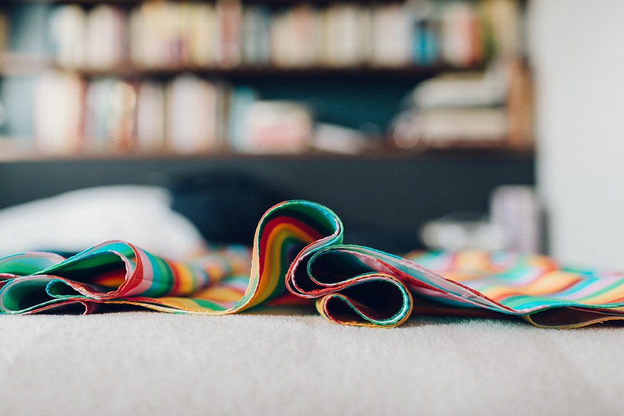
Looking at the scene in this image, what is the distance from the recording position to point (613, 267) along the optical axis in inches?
47.5

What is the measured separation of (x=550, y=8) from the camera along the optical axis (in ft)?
5.16

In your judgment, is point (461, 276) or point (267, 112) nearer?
point (461, 276)

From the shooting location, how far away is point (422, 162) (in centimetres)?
175

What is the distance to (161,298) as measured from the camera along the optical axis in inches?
18.3

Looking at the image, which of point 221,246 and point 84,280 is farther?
point 221,246

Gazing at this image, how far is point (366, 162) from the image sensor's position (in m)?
1.76

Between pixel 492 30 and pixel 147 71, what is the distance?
4.84 ft

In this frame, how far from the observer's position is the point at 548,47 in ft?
5.20

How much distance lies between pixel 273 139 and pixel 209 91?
0.33m

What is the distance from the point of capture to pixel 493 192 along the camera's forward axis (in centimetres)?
175

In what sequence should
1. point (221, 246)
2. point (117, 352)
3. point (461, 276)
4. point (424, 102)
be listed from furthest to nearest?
point (424, 102), point (221, 246), point (461, 276), point (117, 352)

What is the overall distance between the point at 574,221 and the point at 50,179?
2.09 m

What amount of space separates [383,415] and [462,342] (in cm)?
12

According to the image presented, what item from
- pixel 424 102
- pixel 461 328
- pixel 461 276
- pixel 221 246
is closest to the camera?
pixel 461 328

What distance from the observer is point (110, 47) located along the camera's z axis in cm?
169

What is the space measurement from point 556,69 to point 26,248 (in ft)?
6.22

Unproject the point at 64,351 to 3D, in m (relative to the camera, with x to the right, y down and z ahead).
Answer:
(-0.21, 0.12, 0.35)

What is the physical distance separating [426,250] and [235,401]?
113 centimetres

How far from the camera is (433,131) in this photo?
1.64m

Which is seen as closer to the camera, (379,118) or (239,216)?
(239,216)

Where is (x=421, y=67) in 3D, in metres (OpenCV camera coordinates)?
(0.46, -0.59, 1.69)

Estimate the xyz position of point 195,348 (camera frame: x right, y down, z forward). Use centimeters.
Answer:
(-10, 12, 35)
